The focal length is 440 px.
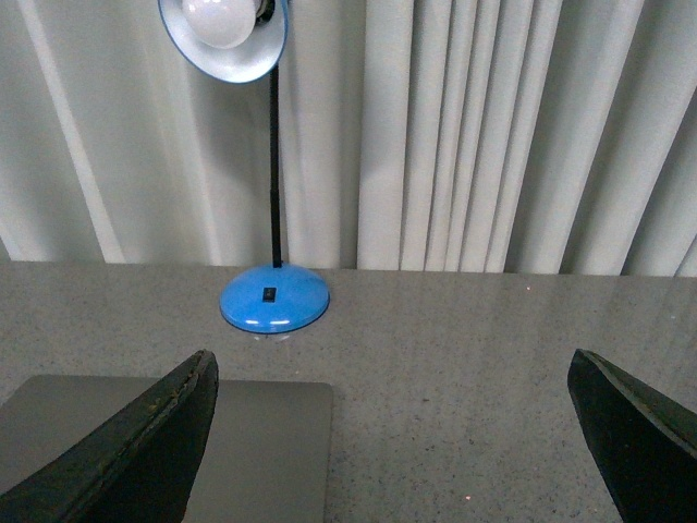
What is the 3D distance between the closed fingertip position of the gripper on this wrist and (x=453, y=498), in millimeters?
298

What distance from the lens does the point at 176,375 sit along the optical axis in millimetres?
84

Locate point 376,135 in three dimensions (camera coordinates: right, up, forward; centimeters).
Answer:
(3.3, 16.1, 53.1)

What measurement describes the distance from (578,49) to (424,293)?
13.39 inches

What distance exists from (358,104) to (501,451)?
42.3cm

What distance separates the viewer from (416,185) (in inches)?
22.12

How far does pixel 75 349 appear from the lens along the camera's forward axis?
485 mm

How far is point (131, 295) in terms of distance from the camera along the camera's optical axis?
1.887ft

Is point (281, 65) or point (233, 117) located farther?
point (233, 117)

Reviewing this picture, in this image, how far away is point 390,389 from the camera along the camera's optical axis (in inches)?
17.24

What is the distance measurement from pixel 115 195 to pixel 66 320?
178mm

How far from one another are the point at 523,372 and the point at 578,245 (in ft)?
0.900

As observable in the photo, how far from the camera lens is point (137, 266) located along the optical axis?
2.105 feet

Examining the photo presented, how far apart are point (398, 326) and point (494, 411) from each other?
0.152m

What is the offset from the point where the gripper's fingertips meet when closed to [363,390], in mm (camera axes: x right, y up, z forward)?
(6, -102, 336)

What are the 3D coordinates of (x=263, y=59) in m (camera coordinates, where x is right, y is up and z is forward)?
(-0.078, 0.189, 0.392)

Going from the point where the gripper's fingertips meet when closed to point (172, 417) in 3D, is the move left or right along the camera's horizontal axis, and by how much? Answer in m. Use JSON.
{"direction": "left", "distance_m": 0.039}

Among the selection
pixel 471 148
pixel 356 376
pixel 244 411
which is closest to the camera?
pixel 244 411

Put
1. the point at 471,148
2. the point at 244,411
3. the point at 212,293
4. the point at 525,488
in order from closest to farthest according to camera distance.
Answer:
the point at 525,488, the point at 244,411, the point at 471,148, the point at 212,293

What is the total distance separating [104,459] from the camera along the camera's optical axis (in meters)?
0.063

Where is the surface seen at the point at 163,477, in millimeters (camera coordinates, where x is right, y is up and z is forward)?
(-33, -37, 76)

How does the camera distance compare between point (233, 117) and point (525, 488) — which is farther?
point (233, 117)

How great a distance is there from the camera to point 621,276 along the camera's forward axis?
63.0 centimetres

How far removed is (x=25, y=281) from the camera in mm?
605

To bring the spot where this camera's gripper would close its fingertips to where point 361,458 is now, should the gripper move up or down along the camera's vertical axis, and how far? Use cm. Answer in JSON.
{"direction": "down", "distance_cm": 14.1}

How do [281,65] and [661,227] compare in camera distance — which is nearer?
[281,65]

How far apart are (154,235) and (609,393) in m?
0.667
